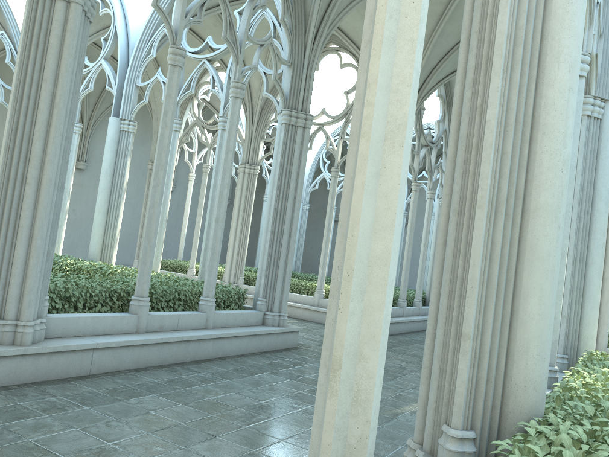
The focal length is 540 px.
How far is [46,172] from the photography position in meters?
5.31

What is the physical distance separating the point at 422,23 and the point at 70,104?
4.88 m

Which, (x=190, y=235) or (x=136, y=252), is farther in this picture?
(x=190, y=235)

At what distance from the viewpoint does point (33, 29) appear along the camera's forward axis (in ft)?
17.5

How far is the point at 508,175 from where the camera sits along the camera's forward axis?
281 cm

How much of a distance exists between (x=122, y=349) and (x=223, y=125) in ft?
17.6

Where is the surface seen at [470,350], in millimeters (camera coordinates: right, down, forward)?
(843, 619, 2722)

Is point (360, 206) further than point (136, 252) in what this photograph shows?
No

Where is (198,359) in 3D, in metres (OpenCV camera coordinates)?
(-1.44, 1.78, 7.29)

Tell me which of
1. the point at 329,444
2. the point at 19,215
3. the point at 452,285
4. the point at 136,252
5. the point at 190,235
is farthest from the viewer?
the point at 190,235

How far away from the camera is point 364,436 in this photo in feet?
5.03

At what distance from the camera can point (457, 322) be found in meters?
2.84

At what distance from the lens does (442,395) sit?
113 inches

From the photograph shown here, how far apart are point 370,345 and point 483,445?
5.23 ft

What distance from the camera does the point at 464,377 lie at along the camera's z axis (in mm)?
2714

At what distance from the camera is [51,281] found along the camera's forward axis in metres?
6.56

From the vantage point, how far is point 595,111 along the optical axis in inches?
267

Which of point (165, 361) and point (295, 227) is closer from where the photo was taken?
point (165, 361)

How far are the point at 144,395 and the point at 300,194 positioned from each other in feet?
15.7

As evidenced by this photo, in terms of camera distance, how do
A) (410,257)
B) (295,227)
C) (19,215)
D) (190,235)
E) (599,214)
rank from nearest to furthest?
(19,215) → (599,214) → (295,227) → (410,257) → (190,235)

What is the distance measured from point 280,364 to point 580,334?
3980 mm

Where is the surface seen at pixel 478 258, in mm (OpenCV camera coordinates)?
(894, 152, 2745)

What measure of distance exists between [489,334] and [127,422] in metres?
3.19
